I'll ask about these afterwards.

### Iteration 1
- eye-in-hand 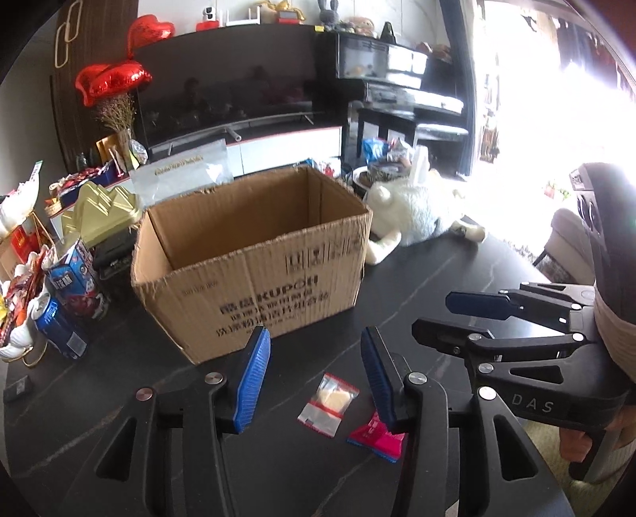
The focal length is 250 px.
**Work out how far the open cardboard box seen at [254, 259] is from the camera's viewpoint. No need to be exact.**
197 millimeters from the camera.

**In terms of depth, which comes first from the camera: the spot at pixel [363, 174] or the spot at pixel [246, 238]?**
The spot at pixel [246, 238] is in front.

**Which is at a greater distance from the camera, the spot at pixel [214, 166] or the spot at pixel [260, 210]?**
It would be the spot at pixel [214, 166].


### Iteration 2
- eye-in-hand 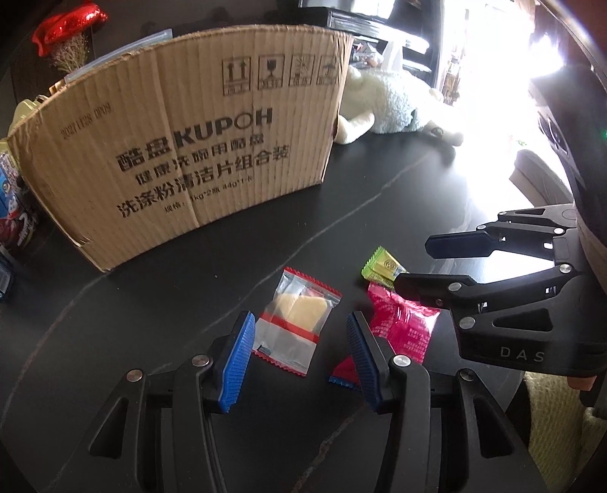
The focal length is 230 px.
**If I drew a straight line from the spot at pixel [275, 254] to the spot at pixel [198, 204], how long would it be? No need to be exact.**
Looks like 72 millimeters.


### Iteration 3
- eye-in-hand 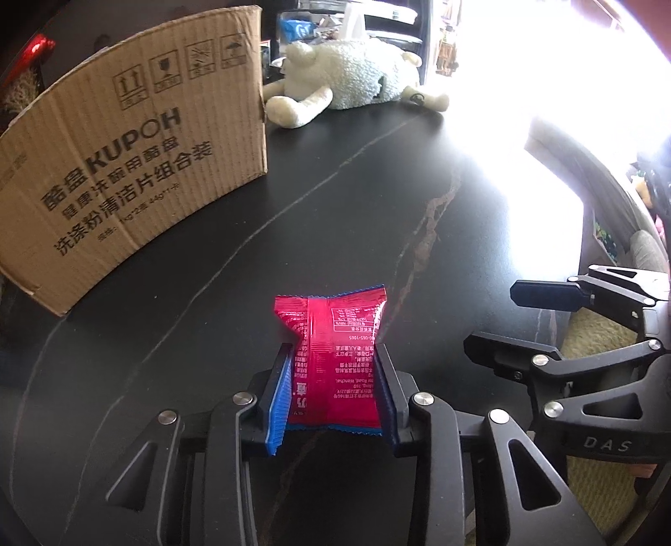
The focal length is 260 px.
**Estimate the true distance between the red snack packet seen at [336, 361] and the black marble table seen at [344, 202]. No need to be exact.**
Somewhere around 136 millimeters.

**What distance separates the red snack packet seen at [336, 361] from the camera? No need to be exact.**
Maybe 108 millimeters.

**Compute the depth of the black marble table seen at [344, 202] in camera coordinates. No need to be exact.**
The camera is 200 millimeters from the black marble table seen at [344, 202].

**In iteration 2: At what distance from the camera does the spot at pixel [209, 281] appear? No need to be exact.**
The depth is 162 millimeters.

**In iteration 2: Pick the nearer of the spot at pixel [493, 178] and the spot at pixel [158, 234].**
It looks like the spot at pixel [158, 234] is nearer.


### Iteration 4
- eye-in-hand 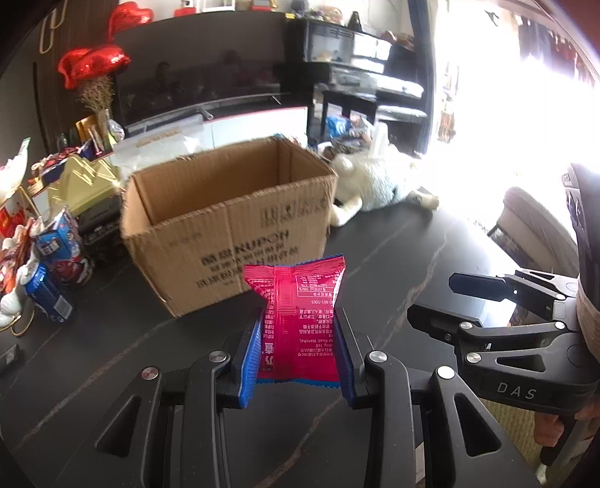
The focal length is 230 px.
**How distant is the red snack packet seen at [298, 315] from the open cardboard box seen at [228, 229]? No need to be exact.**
Looks like 139 millimeters.

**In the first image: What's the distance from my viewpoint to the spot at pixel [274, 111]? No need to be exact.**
Around 1397 millimeters.

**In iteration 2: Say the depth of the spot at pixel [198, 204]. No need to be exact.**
164 millimeters.

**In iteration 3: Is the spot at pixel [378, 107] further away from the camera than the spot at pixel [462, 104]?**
no

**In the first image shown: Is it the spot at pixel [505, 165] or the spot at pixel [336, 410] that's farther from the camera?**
The spot at pixel [505, 165] lies farther out.

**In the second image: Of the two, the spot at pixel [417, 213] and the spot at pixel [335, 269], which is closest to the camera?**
It's the spot at pixel [335, 269].

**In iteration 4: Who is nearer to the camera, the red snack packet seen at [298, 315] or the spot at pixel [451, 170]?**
The red snack packet seen at [298, 315] is closest.

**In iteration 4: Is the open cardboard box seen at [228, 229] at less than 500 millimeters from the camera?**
yes

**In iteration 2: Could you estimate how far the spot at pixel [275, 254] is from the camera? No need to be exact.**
180 millimeters from the camera.

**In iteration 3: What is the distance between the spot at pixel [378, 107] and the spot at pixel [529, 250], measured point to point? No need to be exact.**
286 millimeters

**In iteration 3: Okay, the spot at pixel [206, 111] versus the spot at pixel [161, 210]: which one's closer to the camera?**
The spot at pixel [206, 111] is closer to the camera.

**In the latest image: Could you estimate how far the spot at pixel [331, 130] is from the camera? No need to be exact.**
Somewhere near 576 millimeters.

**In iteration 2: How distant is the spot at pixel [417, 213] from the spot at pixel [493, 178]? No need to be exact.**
287 millimeters

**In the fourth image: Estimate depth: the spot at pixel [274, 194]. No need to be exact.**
Depth: 218 millimeters.

